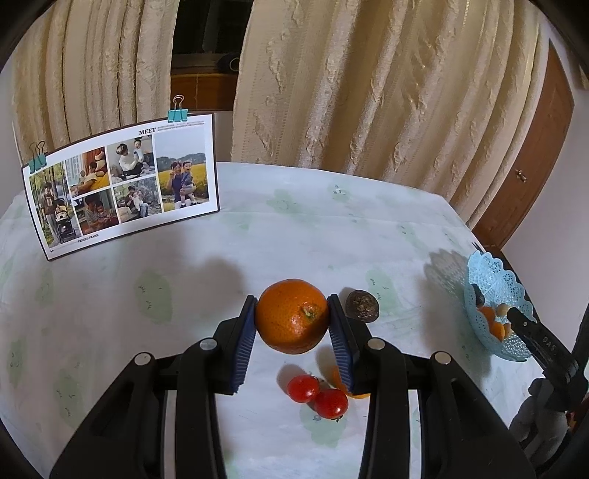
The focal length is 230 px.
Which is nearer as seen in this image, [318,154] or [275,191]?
[275,191]

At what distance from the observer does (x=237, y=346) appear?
0.074 meters

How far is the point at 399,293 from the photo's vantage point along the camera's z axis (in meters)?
0.279

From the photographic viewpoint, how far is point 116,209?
23.1cm

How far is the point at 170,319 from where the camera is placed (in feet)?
0.645

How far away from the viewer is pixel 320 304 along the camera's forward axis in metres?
0.103

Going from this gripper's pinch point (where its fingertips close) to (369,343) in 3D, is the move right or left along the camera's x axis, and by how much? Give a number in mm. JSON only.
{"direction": "right", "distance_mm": 28}

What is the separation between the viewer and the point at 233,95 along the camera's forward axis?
0.525 m

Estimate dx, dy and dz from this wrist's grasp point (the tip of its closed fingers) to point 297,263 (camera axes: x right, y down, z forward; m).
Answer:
(0.008, -0.010, 0.154)

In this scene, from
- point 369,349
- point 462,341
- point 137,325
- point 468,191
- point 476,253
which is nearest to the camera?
point 369,349

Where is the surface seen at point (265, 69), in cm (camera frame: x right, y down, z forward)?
(-6.7, -43.7, 44.4)

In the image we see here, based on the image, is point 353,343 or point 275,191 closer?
point 353,343

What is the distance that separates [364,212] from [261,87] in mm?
410

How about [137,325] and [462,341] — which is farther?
[462,341]

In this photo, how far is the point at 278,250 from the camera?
0.960 feet

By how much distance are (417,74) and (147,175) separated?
699 mm

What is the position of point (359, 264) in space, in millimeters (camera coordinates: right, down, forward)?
(92, 29, 303)

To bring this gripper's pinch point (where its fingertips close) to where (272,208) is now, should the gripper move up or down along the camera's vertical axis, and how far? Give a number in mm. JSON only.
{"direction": "up", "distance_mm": 89}

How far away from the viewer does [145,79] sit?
0.332m

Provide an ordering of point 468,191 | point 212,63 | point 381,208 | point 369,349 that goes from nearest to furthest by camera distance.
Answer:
point 369,349 < point 381,208 < point 212,63 < point 468,191

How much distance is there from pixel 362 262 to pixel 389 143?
505 mm

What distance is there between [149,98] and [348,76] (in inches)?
20.78

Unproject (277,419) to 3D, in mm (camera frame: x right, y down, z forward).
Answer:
(-13, 152, 153)

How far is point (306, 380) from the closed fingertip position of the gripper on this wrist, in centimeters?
9.0

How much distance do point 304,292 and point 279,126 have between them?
56.9cm

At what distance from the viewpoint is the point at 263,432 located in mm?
141

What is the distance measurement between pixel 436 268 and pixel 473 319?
12.4 cm
